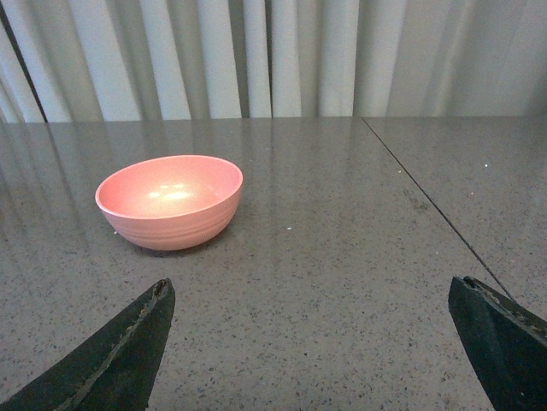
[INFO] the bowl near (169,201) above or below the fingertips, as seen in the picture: Above
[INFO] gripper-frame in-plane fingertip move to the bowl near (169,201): Left by 12.8 centimetres, down by 11.7 centimetres
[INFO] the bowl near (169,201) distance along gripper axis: 26.4 centimetres
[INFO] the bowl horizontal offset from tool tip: Left by 12.8 centimetres
